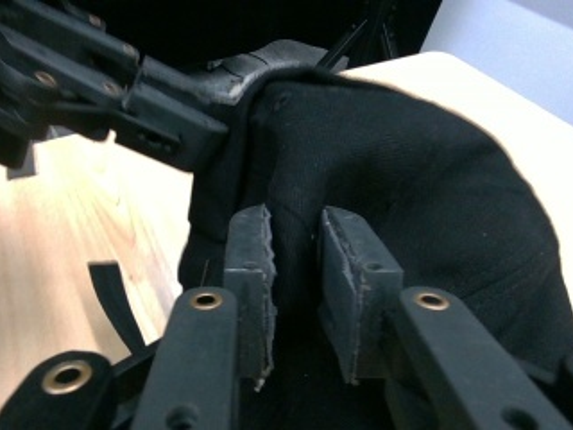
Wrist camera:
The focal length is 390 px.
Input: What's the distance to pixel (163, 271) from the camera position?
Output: 25.2 cm
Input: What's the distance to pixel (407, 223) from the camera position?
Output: 12.8 cm
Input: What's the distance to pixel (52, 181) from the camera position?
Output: 29.2 cm
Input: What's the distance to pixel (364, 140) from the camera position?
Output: 12.2 cm
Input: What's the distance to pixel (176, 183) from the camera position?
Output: 30.8 cm
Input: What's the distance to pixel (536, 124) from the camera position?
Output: 43.5 cm
